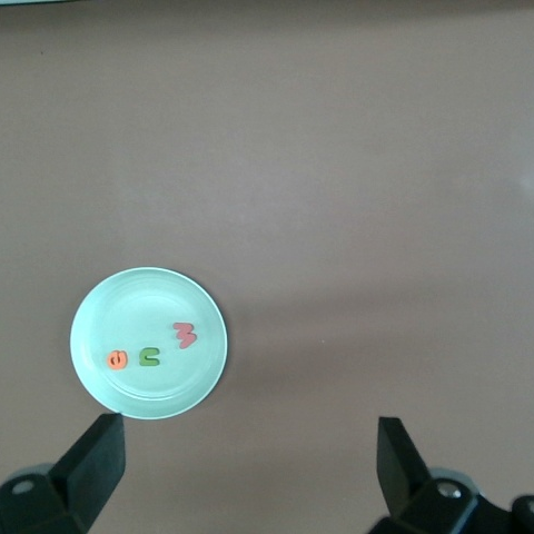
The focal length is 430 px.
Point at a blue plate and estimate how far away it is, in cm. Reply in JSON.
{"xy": [148, 334], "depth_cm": 57.0}
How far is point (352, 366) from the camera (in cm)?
58.9
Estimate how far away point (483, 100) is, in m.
0.58
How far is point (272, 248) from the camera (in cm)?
57.5
